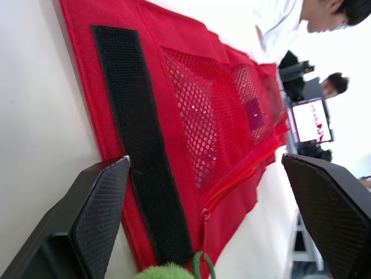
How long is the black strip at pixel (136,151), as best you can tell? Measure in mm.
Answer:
115
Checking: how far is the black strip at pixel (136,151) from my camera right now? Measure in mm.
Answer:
107
